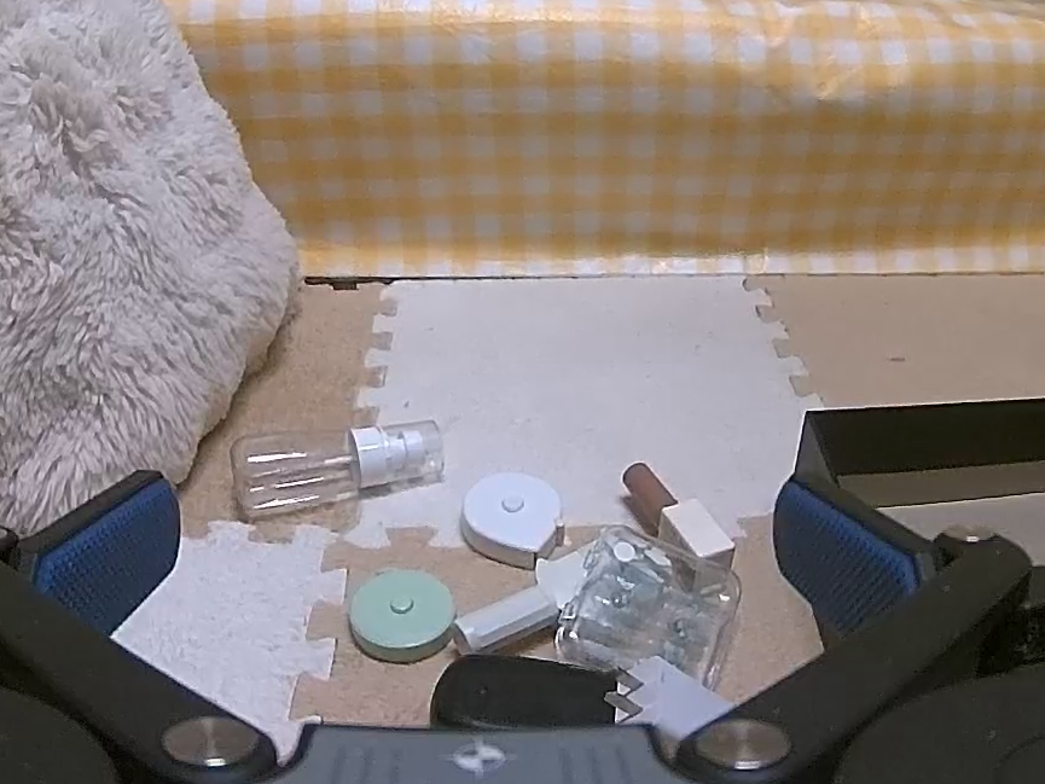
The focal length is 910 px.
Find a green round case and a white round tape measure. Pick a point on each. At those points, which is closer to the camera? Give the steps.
Green round case: pixel (402, 613), depth ~ 38.9 cm
White round tape measure: pixel (511, 517), depth ~ 44.2 cm
Comparison: 38.9 < 44.2
Closer to the camera: green round case
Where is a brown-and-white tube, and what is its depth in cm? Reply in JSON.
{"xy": [678, 511], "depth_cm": 42.1}
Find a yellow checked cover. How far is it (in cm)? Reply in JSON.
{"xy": [661, 102], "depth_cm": 61.6}
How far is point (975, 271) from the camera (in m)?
0.691
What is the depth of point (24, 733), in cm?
5.7
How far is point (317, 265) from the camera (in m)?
0.716
